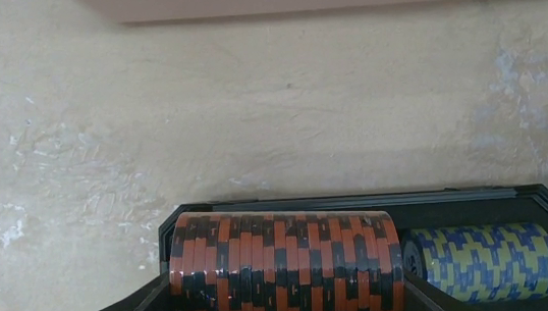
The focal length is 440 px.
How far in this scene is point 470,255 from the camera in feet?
0.673

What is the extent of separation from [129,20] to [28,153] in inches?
3.91

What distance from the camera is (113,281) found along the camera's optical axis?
26.5 cm

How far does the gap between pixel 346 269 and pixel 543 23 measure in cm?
25.5

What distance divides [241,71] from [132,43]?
68mm

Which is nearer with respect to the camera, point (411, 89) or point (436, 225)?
point (436, 225)

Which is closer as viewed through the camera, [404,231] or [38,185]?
[404,231]

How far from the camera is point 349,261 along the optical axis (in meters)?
0.122

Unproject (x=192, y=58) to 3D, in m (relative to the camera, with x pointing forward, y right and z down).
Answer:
(0.275, -0.050, -0.059)

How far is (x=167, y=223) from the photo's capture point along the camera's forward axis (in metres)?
0.217

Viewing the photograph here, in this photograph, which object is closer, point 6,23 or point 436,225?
point 436,225

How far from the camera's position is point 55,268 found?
0.265 metres

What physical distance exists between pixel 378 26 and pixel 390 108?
5.3 centimetres

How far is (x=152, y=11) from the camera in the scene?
0.810 ft

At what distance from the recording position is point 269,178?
0.892 feet

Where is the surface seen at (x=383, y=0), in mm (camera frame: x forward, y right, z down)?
(260, 65, -92)

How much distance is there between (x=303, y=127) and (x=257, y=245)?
156mm

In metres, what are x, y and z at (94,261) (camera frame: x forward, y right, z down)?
(0.266, -0.106, 0.063)

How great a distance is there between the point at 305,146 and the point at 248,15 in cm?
8.9

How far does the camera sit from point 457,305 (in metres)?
0.095

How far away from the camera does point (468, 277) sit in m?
0.203
